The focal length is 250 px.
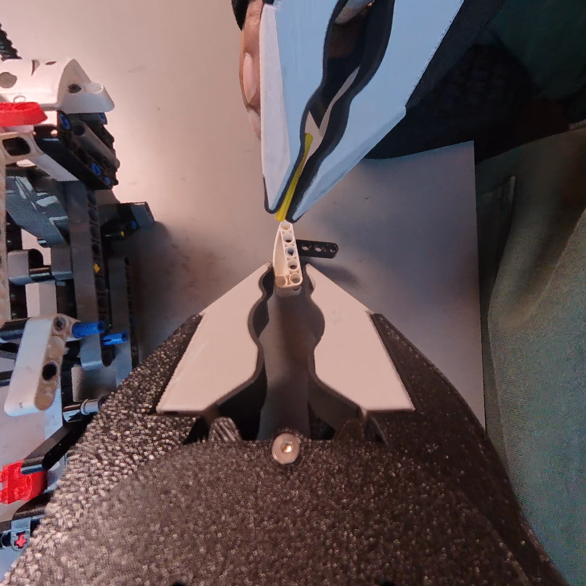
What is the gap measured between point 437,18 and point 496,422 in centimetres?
19.4

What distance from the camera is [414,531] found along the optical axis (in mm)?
41

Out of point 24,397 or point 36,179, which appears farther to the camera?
point 36,179

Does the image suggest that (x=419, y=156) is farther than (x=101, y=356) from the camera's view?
Yes

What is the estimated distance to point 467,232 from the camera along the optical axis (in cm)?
17.7

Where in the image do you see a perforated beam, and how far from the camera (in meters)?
(287,253), 0.135 meters

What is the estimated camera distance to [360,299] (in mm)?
159

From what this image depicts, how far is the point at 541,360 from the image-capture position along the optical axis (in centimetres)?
11.6

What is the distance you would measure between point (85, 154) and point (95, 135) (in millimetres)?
14

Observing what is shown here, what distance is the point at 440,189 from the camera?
18.3 cm

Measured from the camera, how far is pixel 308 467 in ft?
0.16

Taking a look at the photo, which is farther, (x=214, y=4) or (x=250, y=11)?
(x=214, y=4)

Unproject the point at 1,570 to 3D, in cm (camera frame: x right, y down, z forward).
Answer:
(-13.5, 12.8, 11.3)

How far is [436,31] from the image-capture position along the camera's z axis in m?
0.09

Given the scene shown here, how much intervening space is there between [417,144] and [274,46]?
0.465 feet

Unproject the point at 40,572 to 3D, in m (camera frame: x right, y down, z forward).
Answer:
(-0.040, 0.045, 0.039)

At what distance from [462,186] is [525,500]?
7.57 inches

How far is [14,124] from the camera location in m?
0.08
